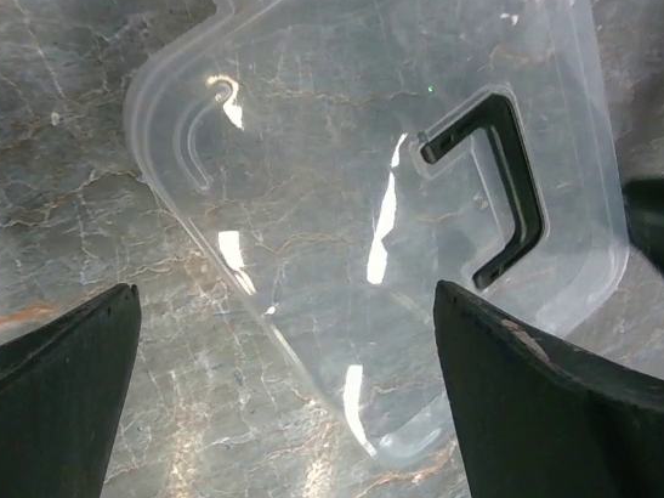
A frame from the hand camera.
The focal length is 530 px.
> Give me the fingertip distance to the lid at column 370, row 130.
About 8.3 cm.
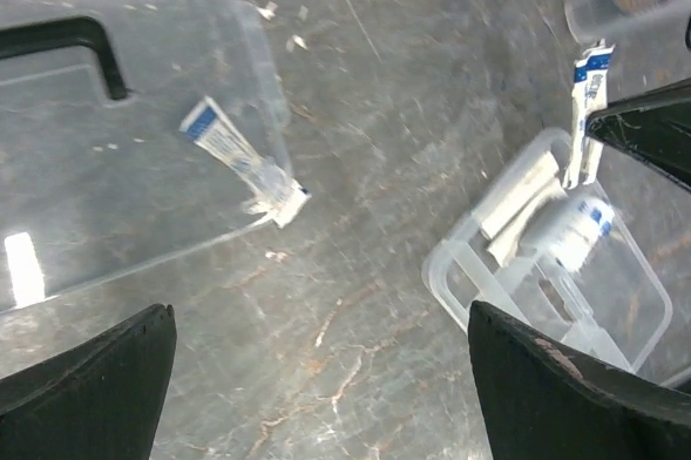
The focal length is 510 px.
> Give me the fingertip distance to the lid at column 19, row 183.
About 18.8 cm.
